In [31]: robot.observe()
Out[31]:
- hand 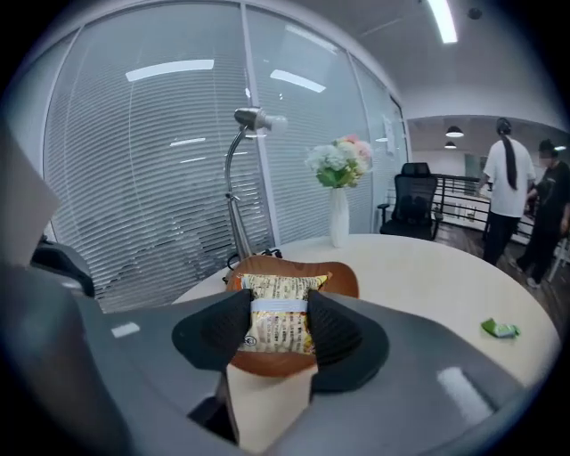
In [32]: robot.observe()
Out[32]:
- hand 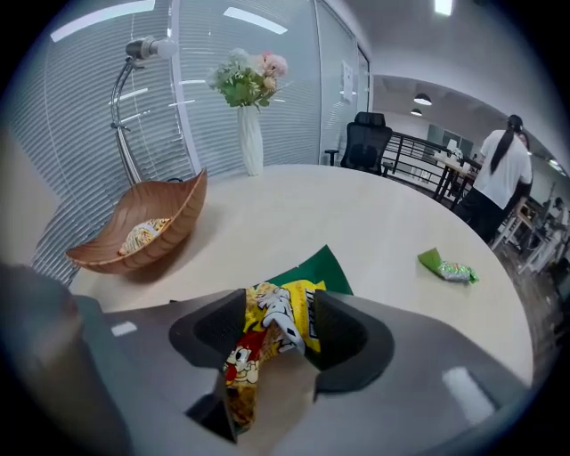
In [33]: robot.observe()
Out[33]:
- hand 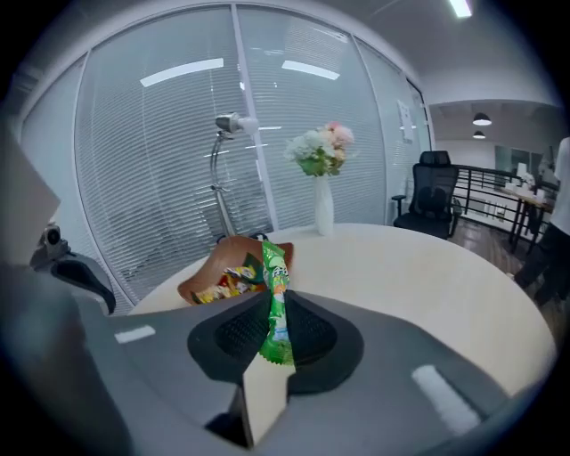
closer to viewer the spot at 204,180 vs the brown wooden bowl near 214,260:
The brown wooden bowl near 214,260.
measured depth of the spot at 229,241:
0.369m.
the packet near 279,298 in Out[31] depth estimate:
0.093m.
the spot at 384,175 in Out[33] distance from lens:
0.988m.
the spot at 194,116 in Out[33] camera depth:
0.466m.
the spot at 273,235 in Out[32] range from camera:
0.193m.
